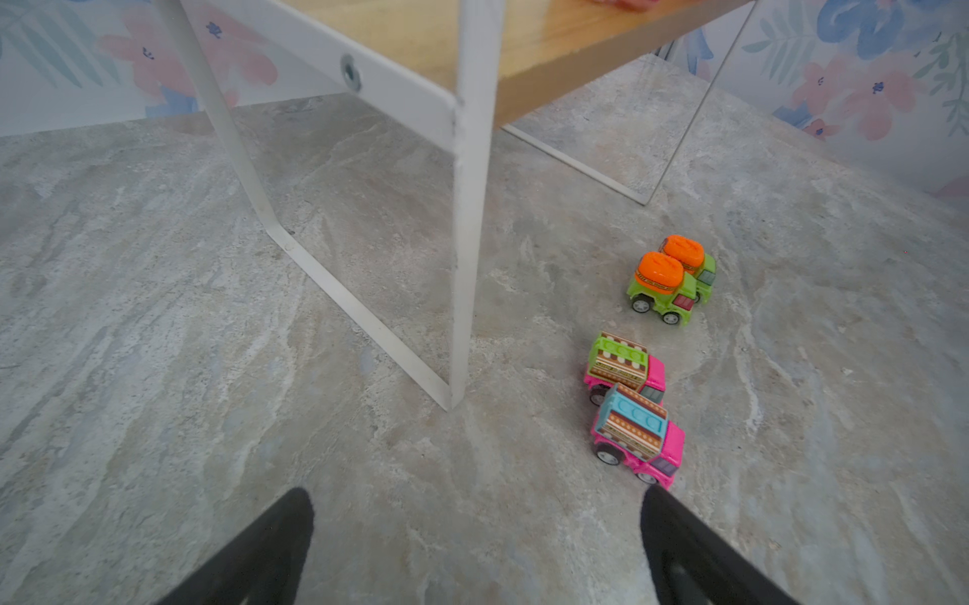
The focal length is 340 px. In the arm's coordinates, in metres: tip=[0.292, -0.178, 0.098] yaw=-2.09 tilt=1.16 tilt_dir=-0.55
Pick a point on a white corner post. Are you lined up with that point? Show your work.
White corner post: at (482, 93)
Going straight down, the gripper lands at: (461, 549)
Error right in the picture ≈ -0.003 m
Error up in the picture ≈ 0.059 m
Picture right, in the arm's axes = (cos(yaw), sin(yaw)) = (cos(-2.09), sin(-2.09)) = (-0.496, -0.868)
Picture up, in the arm's axes = (-sin(yaw), cos(yaw)) = (0.868, -0.496)
Move = error right * picture right + error up * picture up = -0.003 * (-0.496, -0.868) + 0.059 * (0.868, -0.496) = (0.053, -0.027) m
Target = tip + move = (0.292, -0.178) + (0.053, -0.027) = (0.345, -0.205) m
Distance to move = sqrt(0.053^2 + (-0.027)^2) = 0.059 m
Lined up (within 0.02 m)? 0.059 >= 0.02, so no
